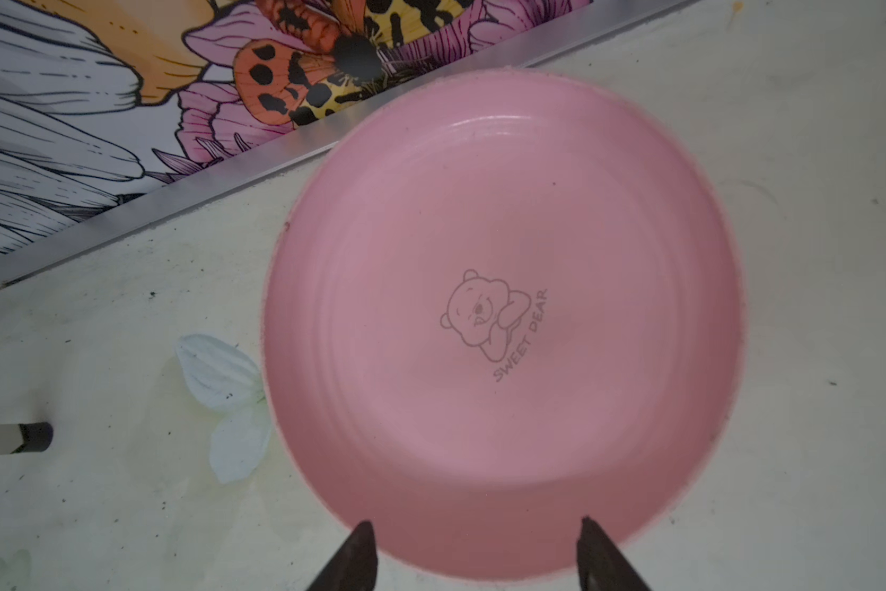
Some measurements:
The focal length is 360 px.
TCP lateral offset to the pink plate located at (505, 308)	1.6 cm to the right
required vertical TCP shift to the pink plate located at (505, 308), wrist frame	2.1 cm up
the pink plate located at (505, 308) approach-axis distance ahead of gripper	9.9 cm
